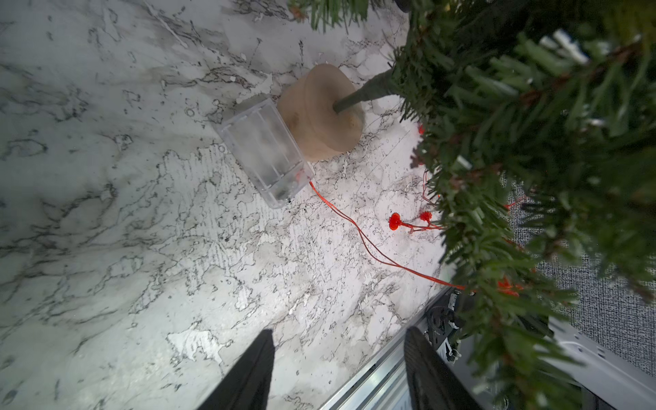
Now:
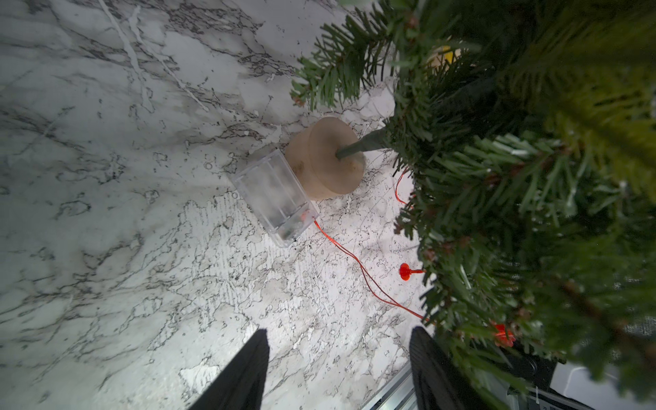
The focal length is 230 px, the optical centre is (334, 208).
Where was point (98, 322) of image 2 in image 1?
[67, 281]
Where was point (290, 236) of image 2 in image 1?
[285, 196]
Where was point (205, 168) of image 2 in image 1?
[186, 114]
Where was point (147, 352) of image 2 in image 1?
[128, 315]
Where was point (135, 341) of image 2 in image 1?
[114, 302]
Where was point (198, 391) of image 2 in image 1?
[188, 356]
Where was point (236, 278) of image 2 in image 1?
[226, 239]
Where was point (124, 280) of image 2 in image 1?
[95, 235]
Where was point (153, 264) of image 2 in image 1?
[130, 219]
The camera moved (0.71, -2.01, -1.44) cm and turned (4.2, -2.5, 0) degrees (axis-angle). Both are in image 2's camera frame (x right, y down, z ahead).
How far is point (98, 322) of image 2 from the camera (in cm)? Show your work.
Match in image 1: (67, 281)
Lens distortion: small, but non-square pixels can throw off triangulation
Depth by eye ~ 14.4 cm
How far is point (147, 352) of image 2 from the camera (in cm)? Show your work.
Match in image 1: (128, 315)
Lens distortion: small, but non-square pixels can throw off triangulation
Depth by eye ~ 15.8 cm
